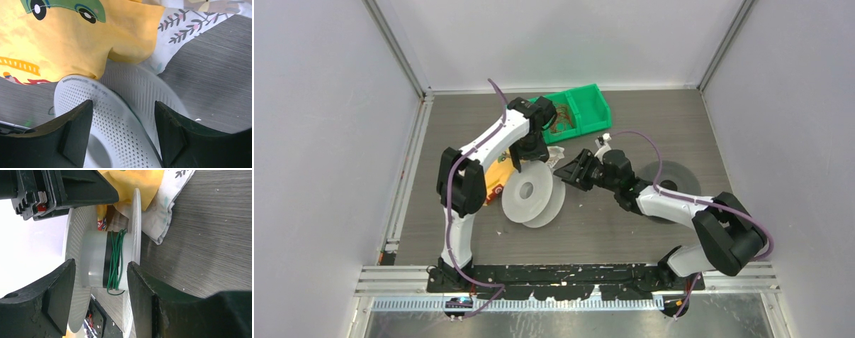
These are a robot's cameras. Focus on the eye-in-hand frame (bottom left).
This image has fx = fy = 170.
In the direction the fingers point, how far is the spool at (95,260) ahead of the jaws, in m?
0.044
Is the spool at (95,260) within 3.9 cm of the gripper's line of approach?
No.
